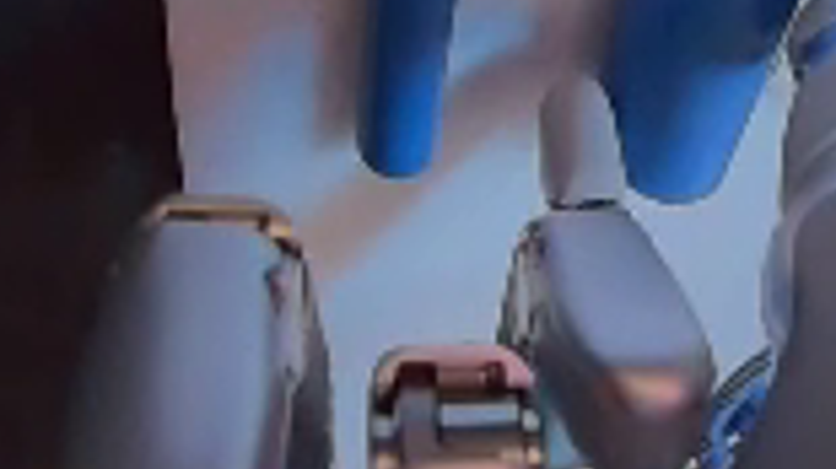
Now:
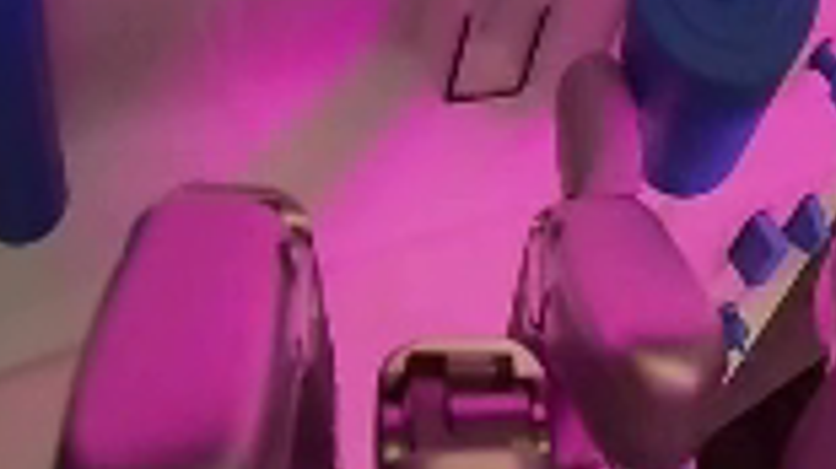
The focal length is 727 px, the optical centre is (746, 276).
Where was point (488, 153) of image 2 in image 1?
hidden
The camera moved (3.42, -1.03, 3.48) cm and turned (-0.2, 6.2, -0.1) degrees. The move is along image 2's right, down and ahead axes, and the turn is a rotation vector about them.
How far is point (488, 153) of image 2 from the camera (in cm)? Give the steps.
Match in image 1: hidden, so can't triangulate
Estimated depth ≈ 17.0 cm
